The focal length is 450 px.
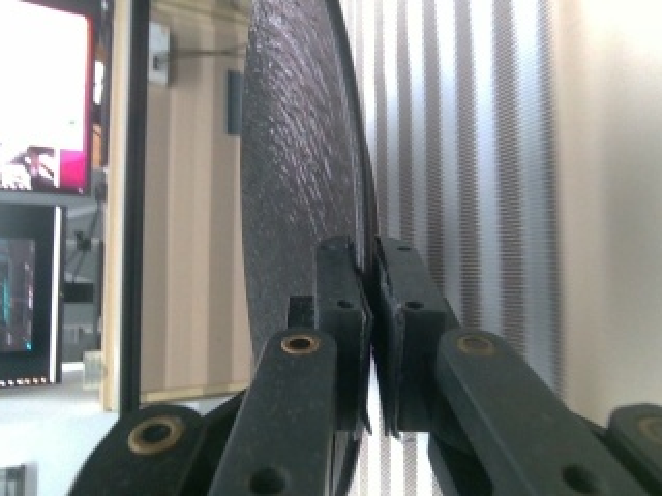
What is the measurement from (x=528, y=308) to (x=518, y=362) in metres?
0.118

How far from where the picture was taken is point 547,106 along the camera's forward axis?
0.171m

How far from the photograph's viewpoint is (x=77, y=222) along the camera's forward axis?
1729 millimetres

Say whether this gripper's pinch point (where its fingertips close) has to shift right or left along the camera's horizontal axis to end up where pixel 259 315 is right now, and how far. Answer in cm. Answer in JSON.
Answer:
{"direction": "left", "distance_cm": 4.6}

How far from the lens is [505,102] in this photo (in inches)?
7.42

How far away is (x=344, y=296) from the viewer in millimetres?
85

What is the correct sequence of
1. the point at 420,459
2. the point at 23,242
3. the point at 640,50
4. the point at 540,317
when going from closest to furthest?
1. the point at 640,50
2. the point at 540,317
3. the point at 420,459
4. the point at 23,242

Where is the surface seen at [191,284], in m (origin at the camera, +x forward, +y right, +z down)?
(1.298, -0.409, 0.106)

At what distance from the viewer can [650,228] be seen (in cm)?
13.7

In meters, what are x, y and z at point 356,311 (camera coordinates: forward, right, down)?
(0.080, 0.005, 0.011)

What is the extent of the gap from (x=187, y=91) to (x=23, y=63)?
22.02 inches

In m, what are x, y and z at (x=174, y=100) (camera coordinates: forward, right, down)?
(1.292, -0.458, -0.433)

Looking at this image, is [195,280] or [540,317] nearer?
[540,317]

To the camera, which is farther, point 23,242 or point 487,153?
point 23,242

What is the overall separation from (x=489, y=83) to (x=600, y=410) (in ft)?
0.443

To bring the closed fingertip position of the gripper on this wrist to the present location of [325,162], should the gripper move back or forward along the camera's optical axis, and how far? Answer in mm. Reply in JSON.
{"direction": "forward", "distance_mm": 41}

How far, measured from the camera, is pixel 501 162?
190 millimetres

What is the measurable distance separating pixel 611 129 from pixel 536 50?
0.049m

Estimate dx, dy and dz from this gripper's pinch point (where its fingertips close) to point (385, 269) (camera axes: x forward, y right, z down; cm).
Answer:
(-1.8, 0.5, -0.2)

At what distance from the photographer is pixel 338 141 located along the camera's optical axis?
0.134 metres

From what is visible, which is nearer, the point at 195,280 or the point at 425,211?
the point at 425,211

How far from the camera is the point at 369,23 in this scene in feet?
0.935

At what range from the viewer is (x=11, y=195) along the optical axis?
1.376m

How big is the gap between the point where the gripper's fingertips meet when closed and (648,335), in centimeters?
9.4

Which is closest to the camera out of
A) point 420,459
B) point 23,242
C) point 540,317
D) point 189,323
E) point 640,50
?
point 640,50

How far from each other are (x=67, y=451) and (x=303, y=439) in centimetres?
132.8

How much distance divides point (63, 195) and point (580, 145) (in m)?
1.622
